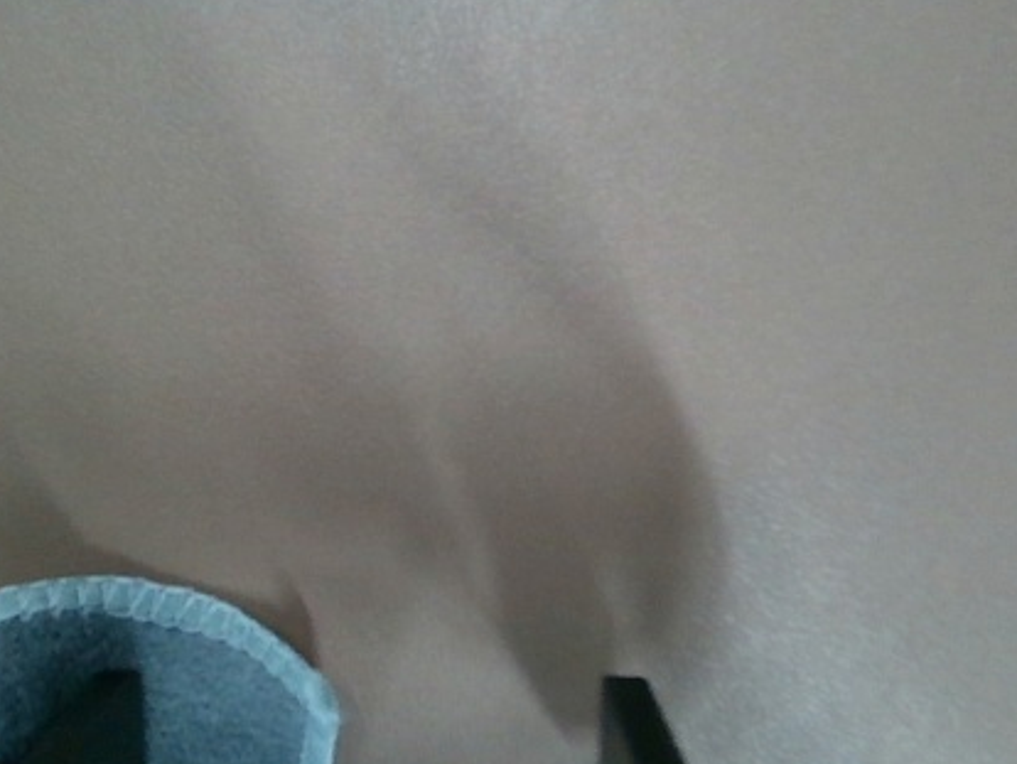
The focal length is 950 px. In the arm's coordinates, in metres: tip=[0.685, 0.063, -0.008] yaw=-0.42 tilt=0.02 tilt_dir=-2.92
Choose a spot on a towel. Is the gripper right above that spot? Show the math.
Towel: at (244, 716)
Where the gripper would land: (380, 708)
Error right in the image ≈ -0.021 m
Error up in the image ≈ 0.006 m
Image right, in the arm's axes = (cos(yaw), sin(yaw)) = (cos(-0.42), sin(-0.42)) = (0.913, -0.408)
Image up, in the arm's axes = (-sin(yaw), cos(yaw)) = (0.408, 0.913)
Move = error right × image right + error up × image up = -0.021 × (0.913, -0.408) + 0.006 × (0.408, 0.913) = (-0.017, 0.014) m
Target = tip + move = (0.685, 0.063) + (-0.017, 0.014) = (0.668, 0.077) m
Distance to move = √((-0.017)² + 0.014²) = 0.022 m
Lined up (within 0.02 m)? 0.022 ≥ 0.02, so no
